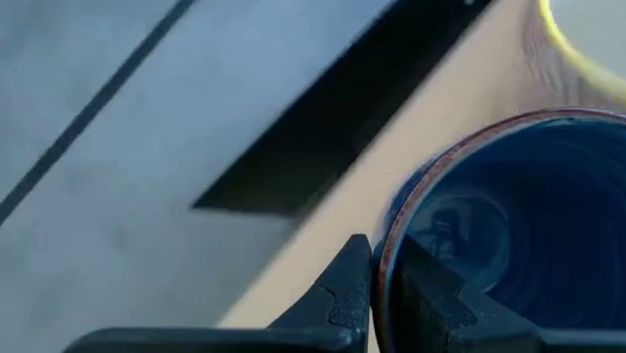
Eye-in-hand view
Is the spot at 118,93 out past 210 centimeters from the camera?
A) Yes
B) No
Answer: B)
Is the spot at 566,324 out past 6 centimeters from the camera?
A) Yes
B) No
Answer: A)
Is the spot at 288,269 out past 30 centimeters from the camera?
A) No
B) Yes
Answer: A)
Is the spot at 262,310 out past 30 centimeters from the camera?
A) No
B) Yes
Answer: A)
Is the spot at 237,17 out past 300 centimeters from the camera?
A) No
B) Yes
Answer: A)
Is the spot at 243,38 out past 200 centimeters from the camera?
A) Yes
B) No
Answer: B)
